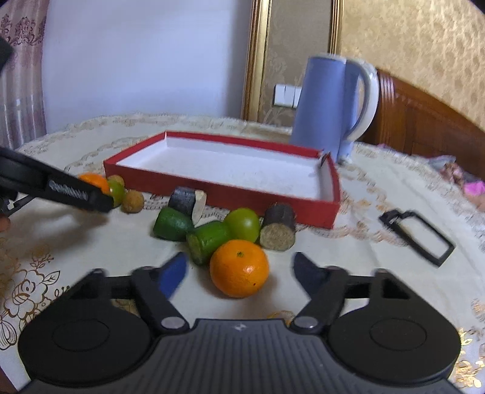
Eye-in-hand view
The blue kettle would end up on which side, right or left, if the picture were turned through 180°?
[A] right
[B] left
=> B
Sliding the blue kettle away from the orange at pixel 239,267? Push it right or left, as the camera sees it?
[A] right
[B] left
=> A
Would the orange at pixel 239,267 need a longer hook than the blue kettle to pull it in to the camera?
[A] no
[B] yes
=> A
